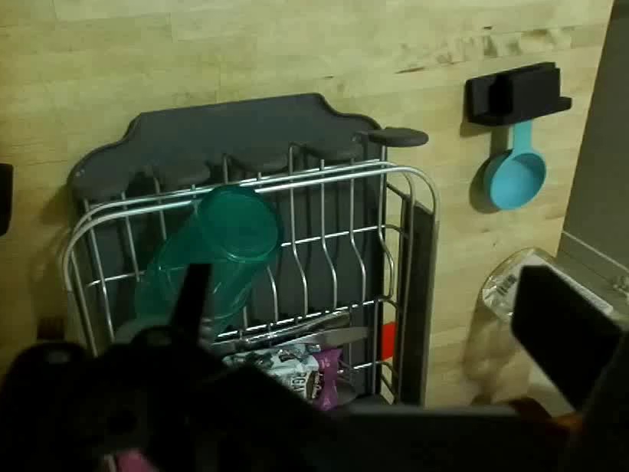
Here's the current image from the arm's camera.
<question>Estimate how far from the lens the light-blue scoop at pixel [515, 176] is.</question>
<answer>0.663 m</answer>
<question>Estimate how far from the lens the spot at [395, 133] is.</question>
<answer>0.464 m</answer>
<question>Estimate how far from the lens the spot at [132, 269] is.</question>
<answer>0.505 m</answer>
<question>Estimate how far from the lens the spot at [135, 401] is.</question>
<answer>0.111 m</answer>
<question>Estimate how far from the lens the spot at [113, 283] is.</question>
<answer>0.503 m</answer>
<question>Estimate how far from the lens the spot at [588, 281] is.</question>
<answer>1.286 m</answer>
